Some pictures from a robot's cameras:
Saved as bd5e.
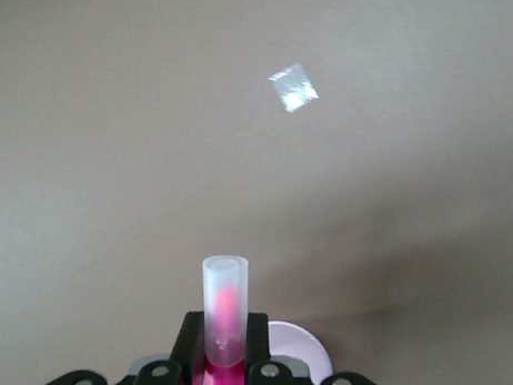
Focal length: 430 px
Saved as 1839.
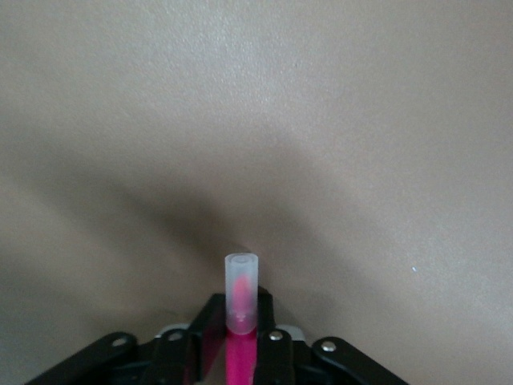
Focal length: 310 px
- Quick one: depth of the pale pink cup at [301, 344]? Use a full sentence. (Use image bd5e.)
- From where the picture was taken, the pale pink cup at [301, 344] is about 33.2 centimeters away.
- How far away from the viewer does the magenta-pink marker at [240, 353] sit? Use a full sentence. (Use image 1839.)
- Relative to the camera, the magenta-pink marker at [240, 353] sits at a depth of 14.2 centimeters.
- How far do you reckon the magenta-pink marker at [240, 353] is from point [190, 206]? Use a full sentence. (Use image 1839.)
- The 3D distance between the magenta-pink marker at [240, 353] and point [190, 206] comes to 7.2 centimeters.
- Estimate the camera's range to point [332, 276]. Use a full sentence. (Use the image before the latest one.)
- As far as I can tell, point [332, 276] is 32.9 centimeters from the camera.
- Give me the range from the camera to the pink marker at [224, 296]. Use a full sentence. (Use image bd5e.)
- The pink marker at [224, 296] is at a depth of 14.5 centimeters.
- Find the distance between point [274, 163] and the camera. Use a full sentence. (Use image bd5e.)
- The estimated depth of point [274, 163] from the camera is 32.5 centimeters.
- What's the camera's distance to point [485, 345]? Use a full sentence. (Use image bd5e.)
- Seen from the camera, point [485, 345] lies at a depth of 30.8 centimeters.
